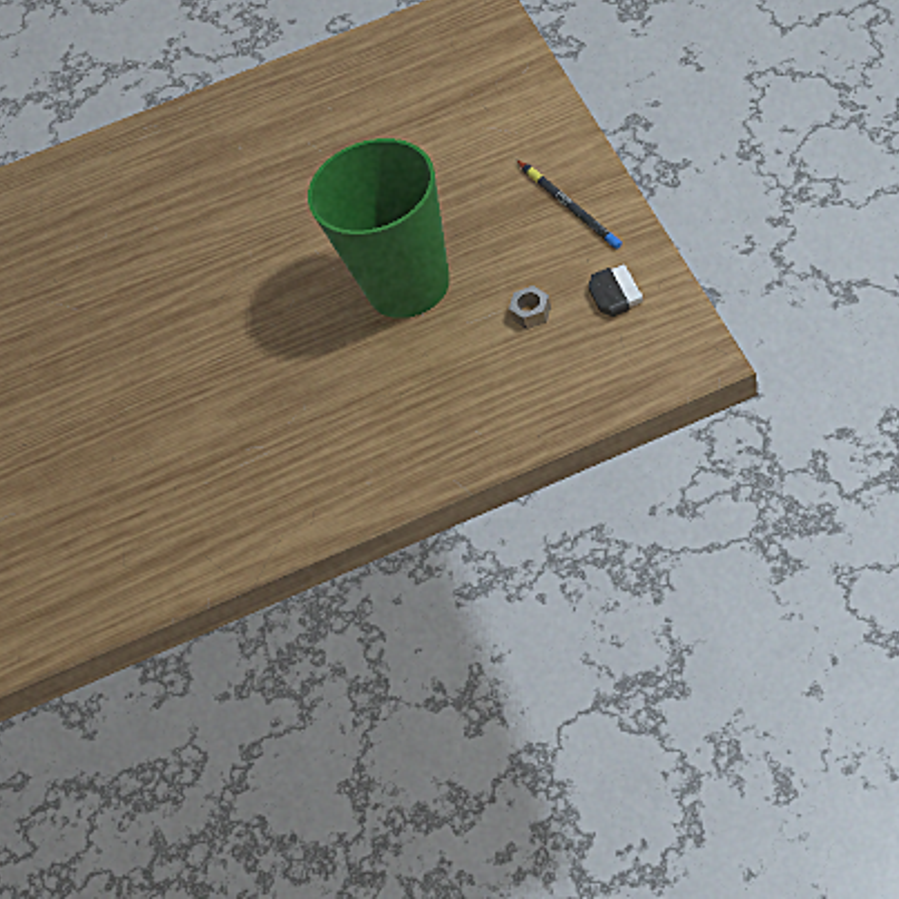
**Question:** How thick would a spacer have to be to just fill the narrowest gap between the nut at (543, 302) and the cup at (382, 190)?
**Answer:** 54 mm

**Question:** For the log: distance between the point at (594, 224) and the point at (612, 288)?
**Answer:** 69 mm

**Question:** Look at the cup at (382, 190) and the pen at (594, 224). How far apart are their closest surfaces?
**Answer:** 97 mm

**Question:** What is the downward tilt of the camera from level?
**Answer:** 54°

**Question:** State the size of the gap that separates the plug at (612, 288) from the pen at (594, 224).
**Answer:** 22 mm

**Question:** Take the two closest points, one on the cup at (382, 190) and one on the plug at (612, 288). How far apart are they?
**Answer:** 104 mm

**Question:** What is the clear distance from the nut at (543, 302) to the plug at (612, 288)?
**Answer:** 29 mm

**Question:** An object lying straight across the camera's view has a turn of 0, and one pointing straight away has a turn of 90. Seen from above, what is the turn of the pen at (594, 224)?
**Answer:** 55°

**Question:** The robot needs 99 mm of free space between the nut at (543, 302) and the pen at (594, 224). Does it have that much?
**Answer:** no

